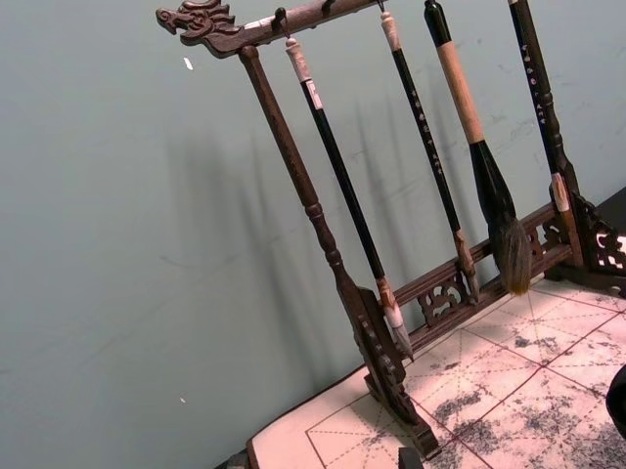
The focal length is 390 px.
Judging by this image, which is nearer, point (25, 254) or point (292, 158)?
point (292, 158)

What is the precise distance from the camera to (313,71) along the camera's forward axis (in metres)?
0.349

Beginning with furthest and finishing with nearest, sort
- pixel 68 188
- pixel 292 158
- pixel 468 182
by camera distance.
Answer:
1. pixel 468 182
2. pixel 68 188
3. pixel 292 158

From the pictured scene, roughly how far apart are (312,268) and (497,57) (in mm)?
295

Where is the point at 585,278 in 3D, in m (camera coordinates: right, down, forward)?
(0.236, 0.037, 0.330)

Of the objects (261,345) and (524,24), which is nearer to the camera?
(524,24)

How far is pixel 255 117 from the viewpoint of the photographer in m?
0.349

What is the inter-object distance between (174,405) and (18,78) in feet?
0.957

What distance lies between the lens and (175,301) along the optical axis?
13.64 inches

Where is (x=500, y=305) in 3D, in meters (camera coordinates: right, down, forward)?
(0.167, 0.061, 0.339)

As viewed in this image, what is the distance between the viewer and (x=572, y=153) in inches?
17.96

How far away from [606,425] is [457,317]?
0.341 ft

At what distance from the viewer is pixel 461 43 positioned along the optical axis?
0.385m

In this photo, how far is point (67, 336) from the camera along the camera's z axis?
33.2 centimetres

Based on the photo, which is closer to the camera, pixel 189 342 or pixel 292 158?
pixel 292 158

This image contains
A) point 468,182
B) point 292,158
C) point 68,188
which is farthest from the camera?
point 468,182

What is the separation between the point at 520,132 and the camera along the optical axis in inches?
16.33

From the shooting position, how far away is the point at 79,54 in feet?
0.944

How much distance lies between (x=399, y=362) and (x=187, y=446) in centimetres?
22.7

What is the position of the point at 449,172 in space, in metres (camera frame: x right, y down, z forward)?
(0.140, -0.065, 0.392)

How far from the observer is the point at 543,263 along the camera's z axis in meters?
0.318

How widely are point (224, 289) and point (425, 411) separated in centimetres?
19.7

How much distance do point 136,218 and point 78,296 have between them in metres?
0.083
